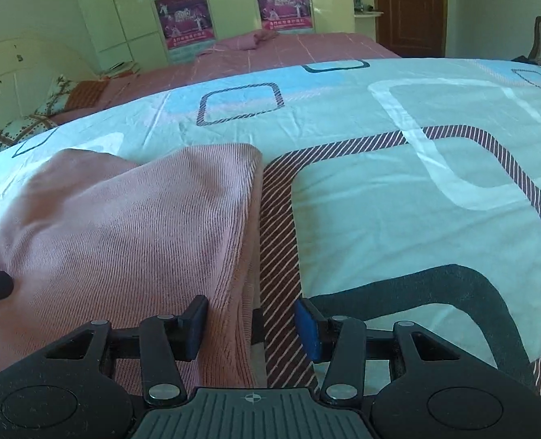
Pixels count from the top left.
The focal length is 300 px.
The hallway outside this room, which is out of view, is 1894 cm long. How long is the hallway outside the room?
1894 cm

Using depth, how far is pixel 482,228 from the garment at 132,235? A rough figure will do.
About 23 cm.

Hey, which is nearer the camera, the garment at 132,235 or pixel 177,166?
The garment at 132,235 is the nearer one.

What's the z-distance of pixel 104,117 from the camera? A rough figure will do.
It's about 42 cm away.

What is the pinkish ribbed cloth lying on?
A patterned light teal sheet

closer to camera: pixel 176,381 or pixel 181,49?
Pixel 176,381 is the nearer one.

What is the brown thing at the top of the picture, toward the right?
It looks like a wooden door.

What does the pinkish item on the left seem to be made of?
It seems to be made of a soft, finely ribbed fabric.

